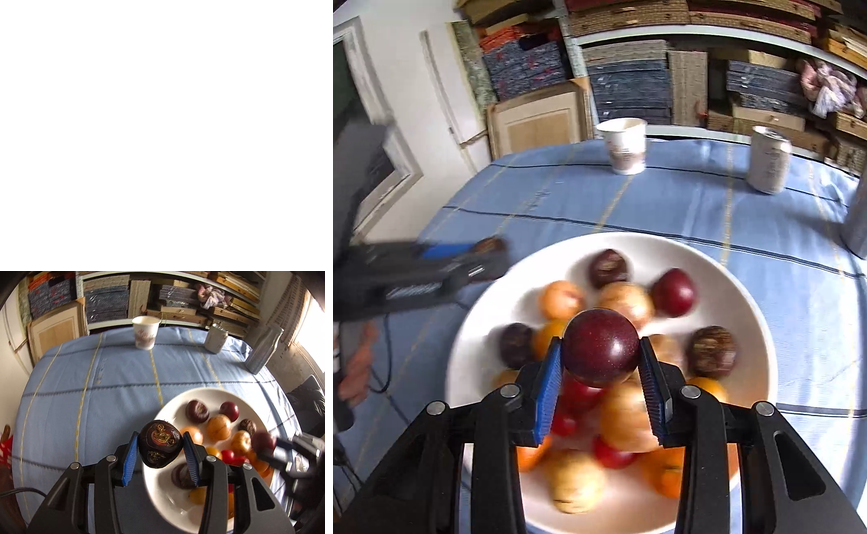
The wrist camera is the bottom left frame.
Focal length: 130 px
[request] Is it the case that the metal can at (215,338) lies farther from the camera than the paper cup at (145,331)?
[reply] Yes
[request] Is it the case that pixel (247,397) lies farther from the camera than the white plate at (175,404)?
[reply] Yes
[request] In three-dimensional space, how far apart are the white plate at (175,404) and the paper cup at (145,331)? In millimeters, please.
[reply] 205 mm
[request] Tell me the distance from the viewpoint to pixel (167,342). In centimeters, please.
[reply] 35.9 cm
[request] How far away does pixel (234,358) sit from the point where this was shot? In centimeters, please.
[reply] 37.7 cm
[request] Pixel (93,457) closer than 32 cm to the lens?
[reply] Yes
